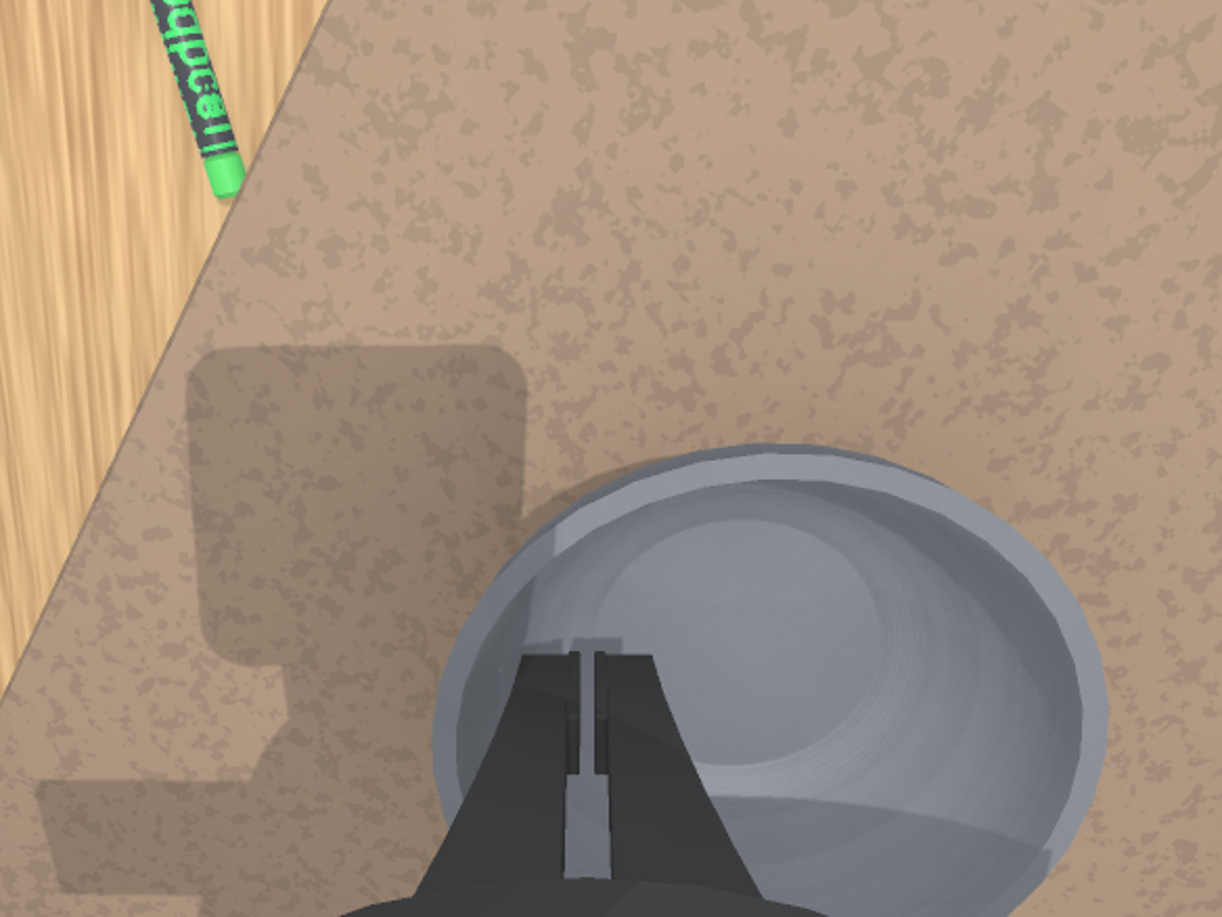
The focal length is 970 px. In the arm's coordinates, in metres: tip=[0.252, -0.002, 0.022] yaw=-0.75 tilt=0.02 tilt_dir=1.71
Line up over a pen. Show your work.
Pen: pixel (195, 78)
Going straight down, the gripper lands at: (588, 618)
Offset right in the picture ≈ -0.081 m
Offset up in the picture ≈ 0.075 m
Picture right, in the arm's axes = (cos(yaw), sin(yaw)) = (cos(-0.75), sin(-0.75)) = (0.732, -0.682)
Picture up, in the arm's axes = (-sin(yaw), cos(yaw)) = (0.682, 0.732)
Move = offset right × picture right + offset up × picture up = -0.081 × (0.732, -0.682) + 0.075 × (0.682, 0.732) = (-0.008, 0.110) m
Goal = tip + move = (0.252, -0.002) + (-0.008, 0.110) = (0.244, 0.108) m
Length of the move = √((-0.008)² + 0.110²) = 0.110 m
Lined up to begin with (within 0.02 m)? 0.110 ≥ 0.02, so no
